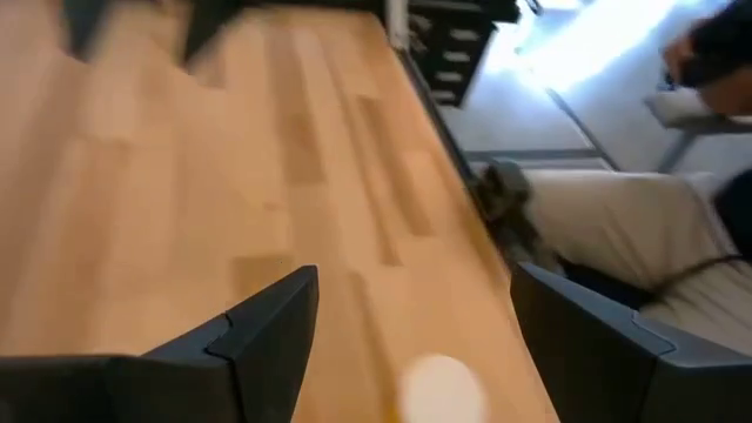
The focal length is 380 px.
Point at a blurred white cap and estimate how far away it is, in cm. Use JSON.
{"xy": [440, 385], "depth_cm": 27.1}
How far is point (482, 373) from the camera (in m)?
0.28
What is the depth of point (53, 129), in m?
0.34
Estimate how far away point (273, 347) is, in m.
0.07
